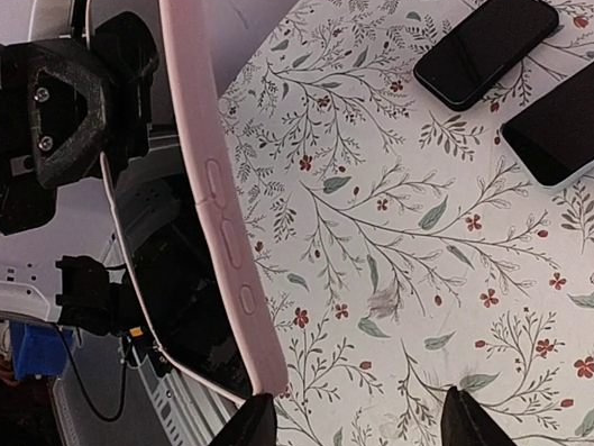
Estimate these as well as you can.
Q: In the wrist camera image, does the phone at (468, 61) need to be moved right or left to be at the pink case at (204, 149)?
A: left
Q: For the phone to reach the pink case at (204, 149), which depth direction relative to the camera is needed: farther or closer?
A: closer
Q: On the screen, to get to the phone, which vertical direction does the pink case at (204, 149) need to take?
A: up
